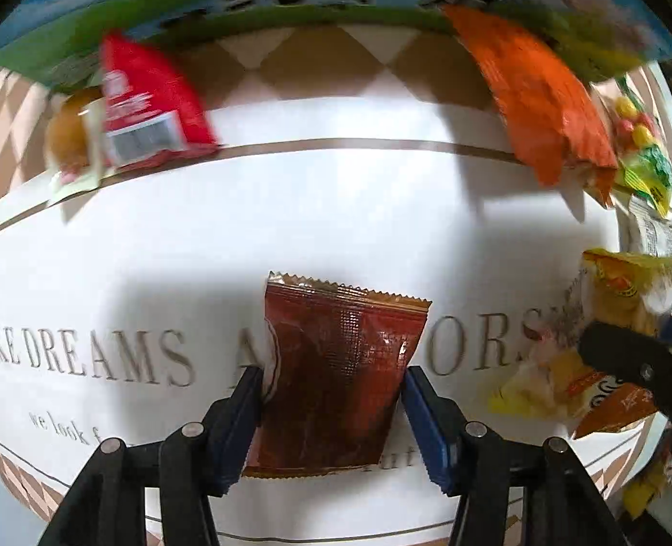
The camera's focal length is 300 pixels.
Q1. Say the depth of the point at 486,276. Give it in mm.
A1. I'd say 104 mm.

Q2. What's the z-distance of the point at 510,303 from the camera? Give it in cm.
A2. About 10.7 cm from the camera.

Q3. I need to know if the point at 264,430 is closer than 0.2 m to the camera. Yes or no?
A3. yes

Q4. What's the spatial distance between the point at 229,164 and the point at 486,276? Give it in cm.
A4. Roughly 10.3 cm in a straight line.

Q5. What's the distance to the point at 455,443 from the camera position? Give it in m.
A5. That's 0.065 m.

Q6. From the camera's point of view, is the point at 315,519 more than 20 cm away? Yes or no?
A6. no

